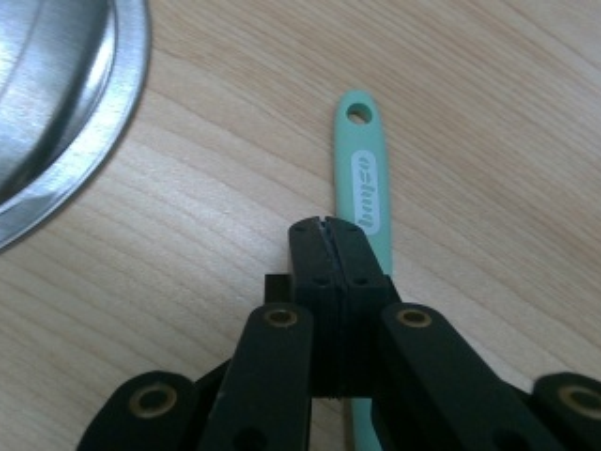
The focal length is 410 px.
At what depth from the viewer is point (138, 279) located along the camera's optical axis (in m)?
0.108

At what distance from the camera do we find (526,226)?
12.4cm

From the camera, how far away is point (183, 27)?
0.128 metres

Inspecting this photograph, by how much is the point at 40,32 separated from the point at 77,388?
0.343 ft

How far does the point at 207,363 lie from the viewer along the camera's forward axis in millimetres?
104

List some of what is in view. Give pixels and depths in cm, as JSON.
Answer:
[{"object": "mint-green handle", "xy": [367, 192], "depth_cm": 11.3}]

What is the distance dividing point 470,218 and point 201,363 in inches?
3.40

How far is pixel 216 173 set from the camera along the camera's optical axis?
0.117 m

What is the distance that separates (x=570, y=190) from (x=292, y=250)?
96 millimetres

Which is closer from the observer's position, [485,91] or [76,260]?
[76,260]

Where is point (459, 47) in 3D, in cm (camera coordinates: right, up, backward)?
(5.3, 5.9, -13.7)

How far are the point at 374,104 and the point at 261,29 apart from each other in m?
0.044

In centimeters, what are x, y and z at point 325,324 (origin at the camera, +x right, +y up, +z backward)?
(0.5, -1.8, -7.5)

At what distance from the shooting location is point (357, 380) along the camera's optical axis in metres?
0.077

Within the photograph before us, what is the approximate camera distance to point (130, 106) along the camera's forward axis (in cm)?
11.8

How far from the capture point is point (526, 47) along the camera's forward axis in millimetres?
140

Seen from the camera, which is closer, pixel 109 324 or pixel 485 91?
pixel 109 324

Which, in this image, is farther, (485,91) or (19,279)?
(485,91)
